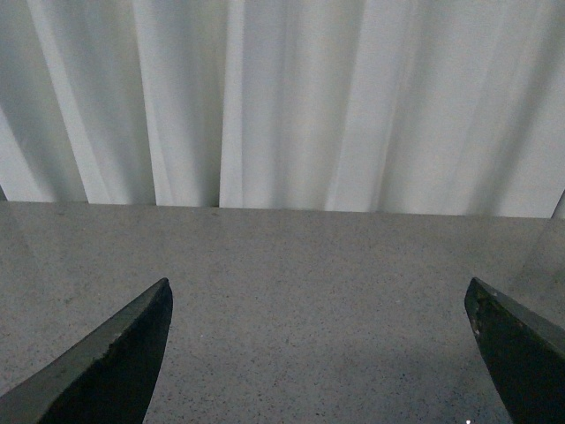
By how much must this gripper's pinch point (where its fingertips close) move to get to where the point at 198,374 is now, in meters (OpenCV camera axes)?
(-0.098, 0.145, 0.270)

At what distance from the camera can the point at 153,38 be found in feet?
1.597

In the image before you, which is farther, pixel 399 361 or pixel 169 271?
pixel 169 271

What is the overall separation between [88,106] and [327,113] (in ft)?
1.259

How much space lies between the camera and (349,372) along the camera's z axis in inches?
14.82

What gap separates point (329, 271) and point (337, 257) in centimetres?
3.9

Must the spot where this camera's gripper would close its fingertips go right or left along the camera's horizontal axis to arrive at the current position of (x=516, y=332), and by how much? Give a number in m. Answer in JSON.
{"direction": "right", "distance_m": 0.045}

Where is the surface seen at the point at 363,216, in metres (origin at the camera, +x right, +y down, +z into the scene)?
(0.151, 0.000, 0.658)

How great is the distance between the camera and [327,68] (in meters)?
0.544

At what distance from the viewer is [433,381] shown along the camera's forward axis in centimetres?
36.9

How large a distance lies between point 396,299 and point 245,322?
20.3 centimetres

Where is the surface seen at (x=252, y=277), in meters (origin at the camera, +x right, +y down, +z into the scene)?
(-0.043, 0.087, 0.504)

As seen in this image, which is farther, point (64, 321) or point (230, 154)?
point (230, 154)

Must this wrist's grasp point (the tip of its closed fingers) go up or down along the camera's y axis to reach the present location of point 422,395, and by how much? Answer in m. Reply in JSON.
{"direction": "down", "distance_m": 0.160}

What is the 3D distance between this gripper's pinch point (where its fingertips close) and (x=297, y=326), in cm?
34.6

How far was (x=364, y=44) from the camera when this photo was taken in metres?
0.512

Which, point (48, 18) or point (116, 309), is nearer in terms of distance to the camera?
point (116, 309)

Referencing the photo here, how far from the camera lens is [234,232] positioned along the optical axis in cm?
60.3

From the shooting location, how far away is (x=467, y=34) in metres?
0.510

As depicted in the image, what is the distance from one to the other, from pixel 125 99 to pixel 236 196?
24.5cm

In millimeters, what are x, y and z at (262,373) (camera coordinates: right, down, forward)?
(-21, 166, 374)

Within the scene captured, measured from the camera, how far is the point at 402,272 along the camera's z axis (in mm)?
522

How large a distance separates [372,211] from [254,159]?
9.75 inches

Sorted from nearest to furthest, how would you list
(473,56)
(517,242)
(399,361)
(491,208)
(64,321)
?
1. (399,361)
2. (64,321)
3. (473,56)
4. (517,242)
5. (491,208)

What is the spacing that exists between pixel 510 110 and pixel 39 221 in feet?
2.743

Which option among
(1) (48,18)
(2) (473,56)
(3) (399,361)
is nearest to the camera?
(3) (399,361)

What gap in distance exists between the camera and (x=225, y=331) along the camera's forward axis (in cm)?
42.0
